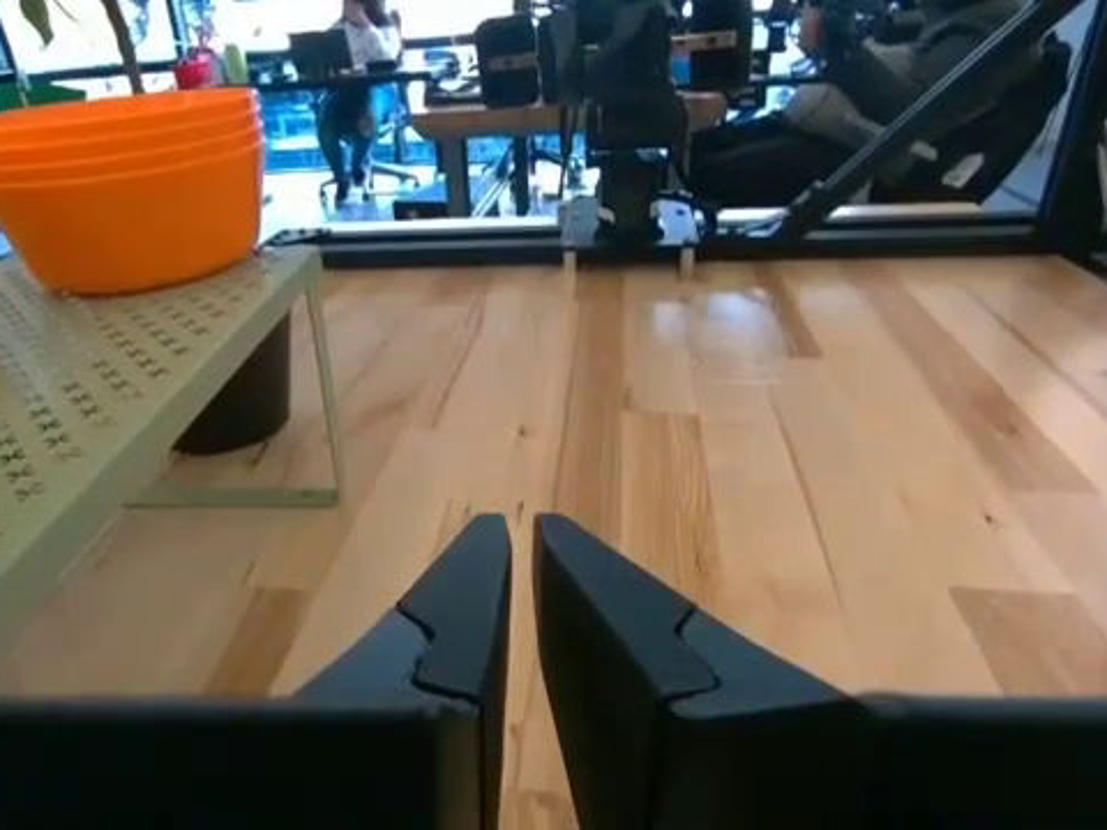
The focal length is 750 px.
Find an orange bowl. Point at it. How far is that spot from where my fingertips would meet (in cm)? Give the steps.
Where the fingertips would meet: pixel (524, 553), depth ≈ 11.0 cm
Orange bowl: pixel (114, 234), depth ≈ 28.2 cm
Ahead = object depth - fingertip depth = 28.2 - 11.0 = 17.2 cm
Right of the fingertips ≈ -14.0 cm
Down from the fingertips ≈ -9.1 cm
Straight-line distance = √(ahead² + right² + down²) = √(17.2² + (-14.0)² + (-9.1)²) = 24.0 cm
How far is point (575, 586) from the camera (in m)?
0.082
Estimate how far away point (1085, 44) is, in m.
0.588
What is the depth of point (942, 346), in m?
0.511
